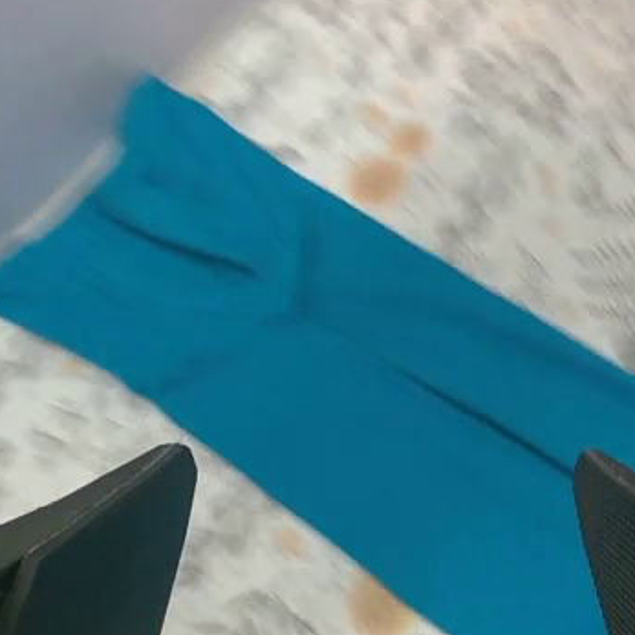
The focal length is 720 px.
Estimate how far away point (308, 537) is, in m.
0.436
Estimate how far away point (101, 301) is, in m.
0.505
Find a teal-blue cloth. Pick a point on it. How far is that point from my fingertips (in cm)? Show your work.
Where the fingertips would meet: pixel (377, 463), depth: about 14.9 cm
Teal-blue cloth: pixel (401, 405), depth: about 45.0 cm
Ahead = object depth - fingertip depth = 45.0 - 14.9 = 30.1 cm
Right of the fingertips: about 1.2 cm
Down from the fingertips: about 0.0 cm
Total distance = sqrt(ahead^2 + right^2 + down^2) = sqrt(30.1^2 + 1.2^2 + 0.0^2) = 30.1 cm
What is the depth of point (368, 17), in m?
0.562
